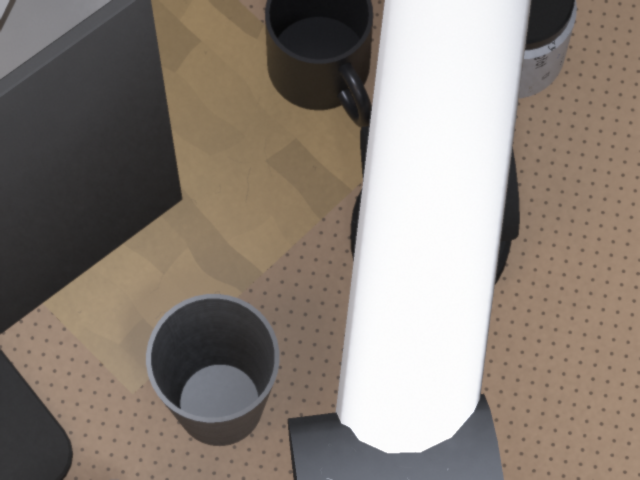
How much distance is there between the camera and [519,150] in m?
1.558

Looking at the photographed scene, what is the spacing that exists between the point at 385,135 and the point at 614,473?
567 millimetres

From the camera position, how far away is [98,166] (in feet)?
4.287

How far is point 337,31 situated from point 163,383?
0.305m

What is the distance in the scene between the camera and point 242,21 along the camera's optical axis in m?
1.589

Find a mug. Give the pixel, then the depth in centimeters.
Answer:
(321, 40), 158.0 centimeters

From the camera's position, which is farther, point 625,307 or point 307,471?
point 625,307

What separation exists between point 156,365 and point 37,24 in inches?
11.79

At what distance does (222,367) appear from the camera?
1.502m

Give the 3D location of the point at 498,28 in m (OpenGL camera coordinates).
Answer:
(0.077, 0.091, -0.965)

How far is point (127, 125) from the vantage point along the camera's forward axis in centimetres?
128.6

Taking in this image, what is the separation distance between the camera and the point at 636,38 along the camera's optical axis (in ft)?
5.203

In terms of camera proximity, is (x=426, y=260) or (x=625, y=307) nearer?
(x=426, y=260)

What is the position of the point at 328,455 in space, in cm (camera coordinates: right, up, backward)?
(0.4, -9.5, -98.7)

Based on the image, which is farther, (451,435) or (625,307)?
(625,307)

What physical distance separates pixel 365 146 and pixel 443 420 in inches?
17.29

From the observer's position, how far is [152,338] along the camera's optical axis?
1.395 meters

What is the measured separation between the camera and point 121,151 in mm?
1313
